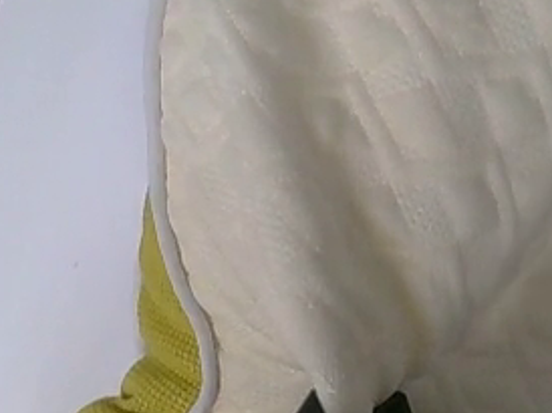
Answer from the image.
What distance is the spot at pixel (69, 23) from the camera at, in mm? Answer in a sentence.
Measured from the camera, the spot at pixel (69, 23) is 397 mm away.
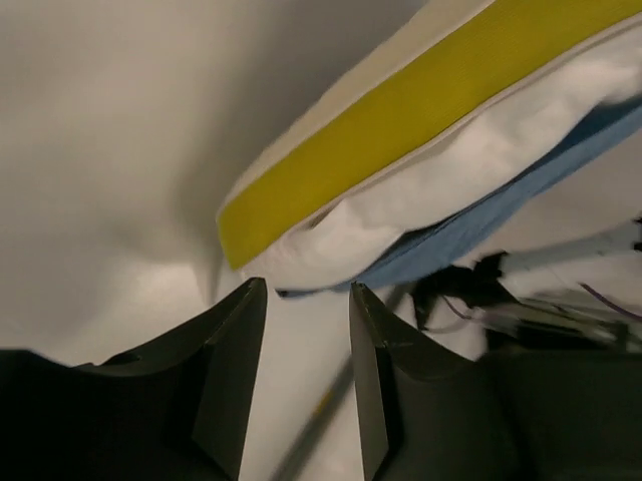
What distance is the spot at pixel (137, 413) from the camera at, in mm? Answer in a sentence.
Measured from the camera, the spot at pixel (137, 413) is 51 mm away.
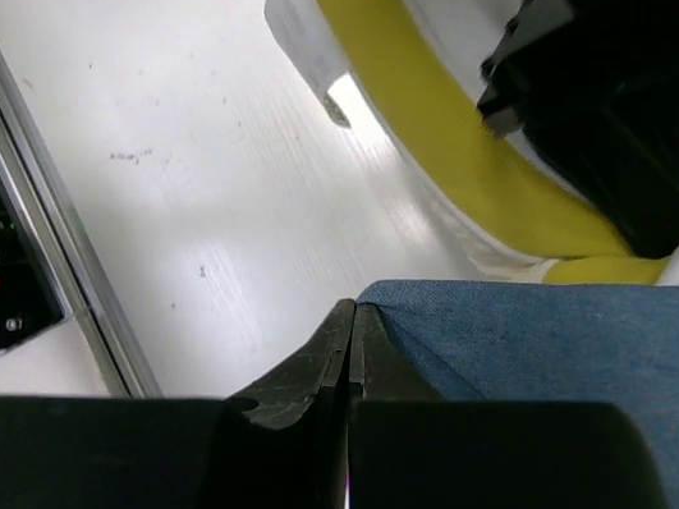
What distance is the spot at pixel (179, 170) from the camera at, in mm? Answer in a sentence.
Measured from the camera, the spot at pixel (179, 170) is 450 mm away.
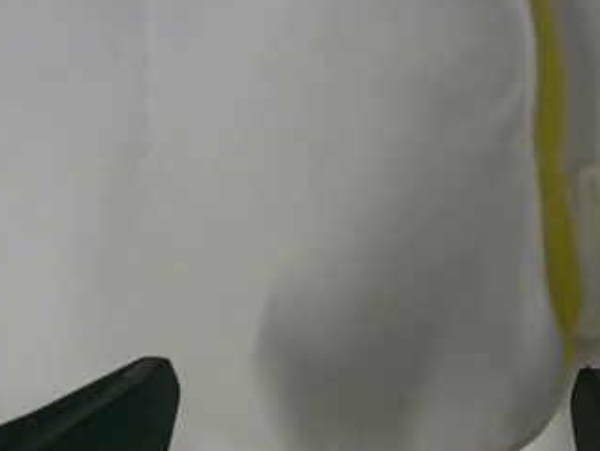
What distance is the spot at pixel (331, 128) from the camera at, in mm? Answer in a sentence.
Measured from the camera, the spot at pixel (331, 128) is 179 mm away.
